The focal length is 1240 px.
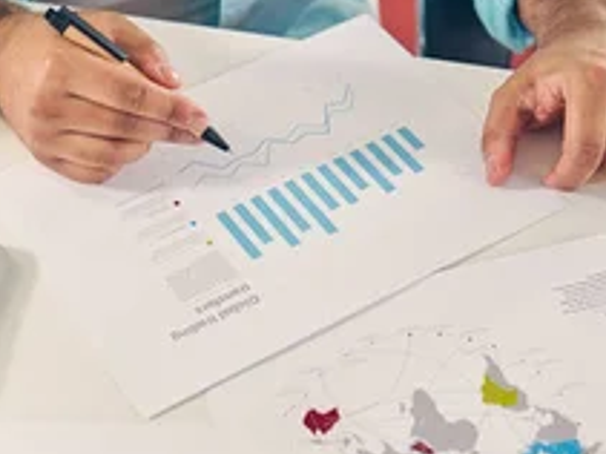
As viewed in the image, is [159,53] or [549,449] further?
[159,53]

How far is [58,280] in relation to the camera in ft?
2.41

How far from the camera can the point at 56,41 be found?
0.79 metres

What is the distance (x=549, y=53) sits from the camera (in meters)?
0.86

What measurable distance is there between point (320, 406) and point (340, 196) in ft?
0.52

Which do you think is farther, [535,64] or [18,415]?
[535,64]

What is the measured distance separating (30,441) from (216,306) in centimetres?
14

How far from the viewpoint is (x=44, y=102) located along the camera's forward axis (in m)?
0.77

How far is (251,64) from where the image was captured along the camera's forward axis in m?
0.87

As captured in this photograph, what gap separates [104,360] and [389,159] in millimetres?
238

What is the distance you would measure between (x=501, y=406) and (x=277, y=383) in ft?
0.41

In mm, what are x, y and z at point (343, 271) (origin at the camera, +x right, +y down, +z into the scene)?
(23, 27, 752)

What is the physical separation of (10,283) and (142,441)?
137 mm

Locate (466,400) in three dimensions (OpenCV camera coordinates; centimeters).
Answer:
(9, 10, 70)

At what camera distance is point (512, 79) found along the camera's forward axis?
85 centimetres

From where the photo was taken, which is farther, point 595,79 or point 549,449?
point 595,79

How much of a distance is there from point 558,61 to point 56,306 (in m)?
0.37

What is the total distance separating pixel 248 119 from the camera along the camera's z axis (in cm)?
83

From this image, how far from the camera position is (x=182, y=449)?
2.19ft

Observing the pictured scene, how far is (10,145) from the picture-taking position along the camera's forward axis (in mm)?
807

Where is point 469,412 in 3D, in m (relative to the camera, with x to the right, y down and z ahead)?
(0.09, 0.10, 0.69)
